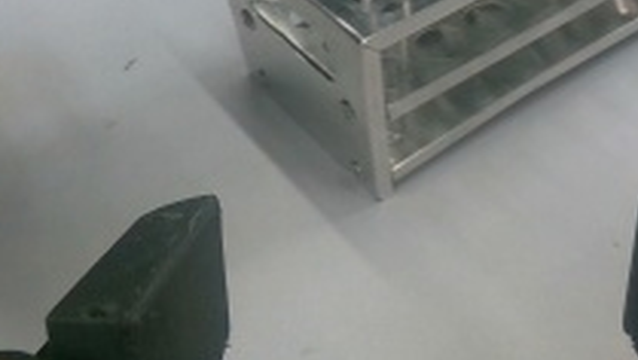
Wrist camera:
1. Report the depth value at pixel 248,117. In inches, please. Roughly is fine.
12in.
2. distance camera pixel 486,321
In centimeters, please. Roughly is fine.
21cm.
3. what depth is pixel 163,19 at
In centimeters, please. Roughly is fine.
35cm.
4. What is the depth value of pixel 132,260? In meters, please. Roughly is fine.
0.08m.
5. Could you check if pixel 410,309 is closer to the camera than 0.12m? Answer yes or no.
No.
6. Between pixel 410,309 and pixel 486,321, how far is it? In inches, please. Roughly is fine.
1in.
